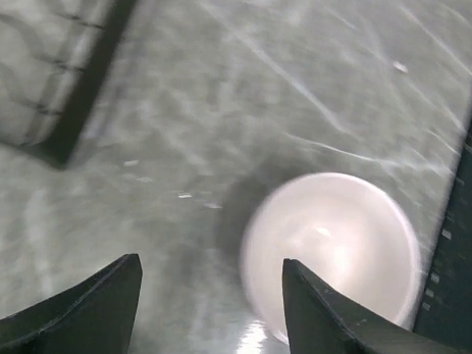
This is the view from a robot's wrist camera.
Is the dish rack at (9, 50) right of the gripper or left of it?
[a] right [b] left
Answer: b
distance camera the dish rack at (9, 50)
[a] 210.0 centimeters [b] 30.1 centimeters [c] 109.9 centimeters [d] 57.6 centimeters
Answer: b
